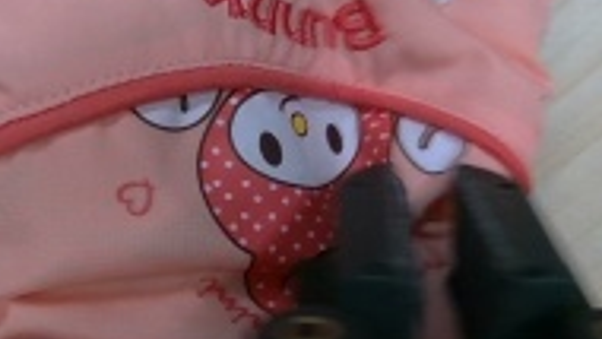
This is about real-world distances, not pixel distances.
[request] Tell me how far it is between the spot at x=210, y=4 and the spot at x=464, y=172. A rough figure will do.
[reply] 0.04 m
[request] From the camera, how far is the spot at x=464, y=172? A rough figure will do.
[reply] 0.09 m
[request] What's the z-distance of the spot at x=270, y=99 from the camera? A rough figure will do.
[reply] 0.09 m
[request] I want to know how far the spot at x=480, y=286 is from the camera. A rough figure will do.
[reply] 0.08 m
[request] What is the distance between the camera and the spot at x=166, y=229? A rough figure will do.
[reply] 0.09 m
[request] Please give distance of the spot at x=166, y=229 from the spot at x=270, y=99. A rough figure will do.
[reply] 0.02 m
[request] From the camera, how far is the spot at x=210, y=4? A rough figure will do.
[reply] 0.10 m
